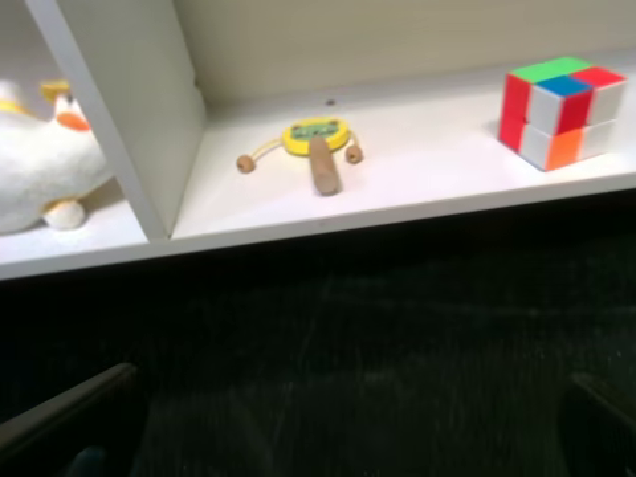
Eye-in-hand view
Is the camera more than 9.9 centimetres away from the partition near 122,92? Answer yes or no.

yes

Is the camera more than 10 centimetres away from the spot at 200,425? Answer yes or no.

yes

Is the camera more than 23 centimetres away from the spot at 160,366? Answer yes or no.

yes

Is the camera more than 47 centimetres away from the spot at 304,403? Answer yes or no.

no

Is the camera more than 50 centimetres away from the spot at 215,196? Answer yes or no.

no

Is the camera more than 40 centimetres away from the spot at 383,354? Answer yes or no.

no

